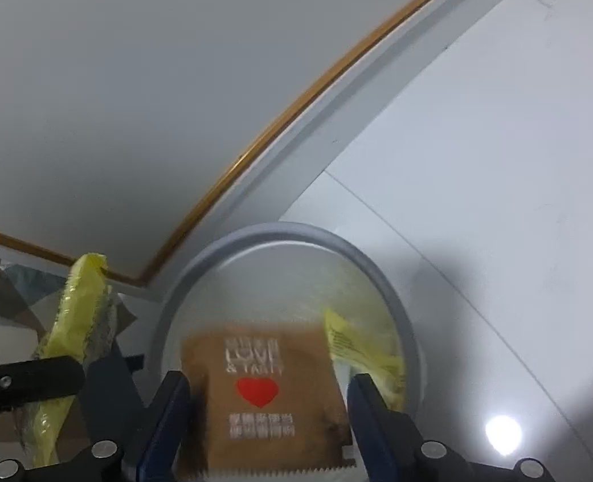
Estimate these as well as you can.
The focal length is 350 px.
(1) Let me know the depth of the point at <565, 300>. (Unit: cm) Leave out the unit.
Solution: 30.5
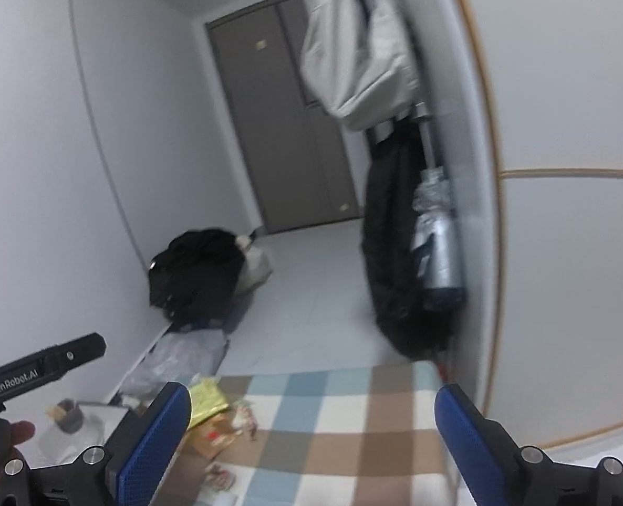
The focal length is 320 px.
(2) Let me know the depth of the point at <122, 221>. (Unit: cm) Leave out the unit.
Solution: 130.0
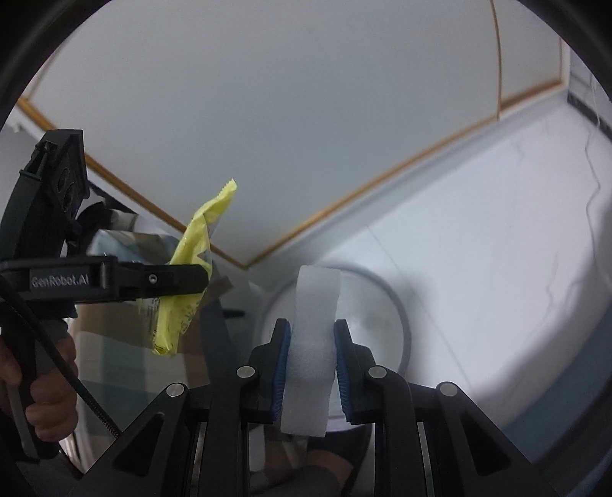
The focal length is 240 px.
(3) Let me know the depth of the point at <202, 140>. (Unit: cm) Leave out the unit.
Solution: 25.8
